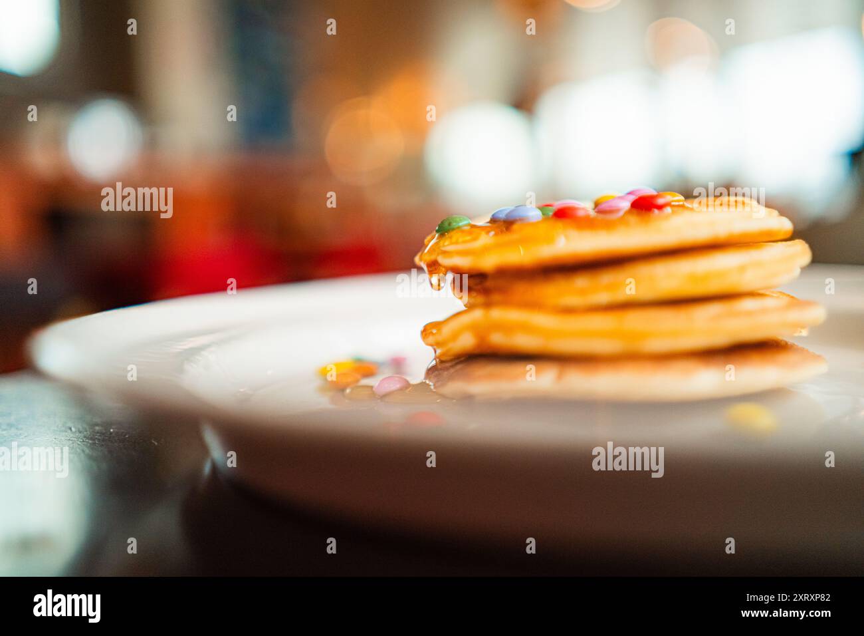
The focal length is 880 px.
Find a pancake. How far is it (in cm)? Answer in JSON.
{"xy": [623, 326], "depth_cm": 23.8}
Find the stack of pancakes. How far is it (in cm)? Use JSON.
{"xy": [624, 305], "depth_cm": 24.4}
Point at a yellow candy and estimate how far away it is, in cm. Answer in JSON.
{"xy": [751, 418], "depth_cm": 20.5}
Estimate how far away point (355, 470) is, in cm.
18.1
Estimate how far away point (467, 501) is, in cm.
17.6
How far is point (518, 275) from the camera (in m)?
0.254
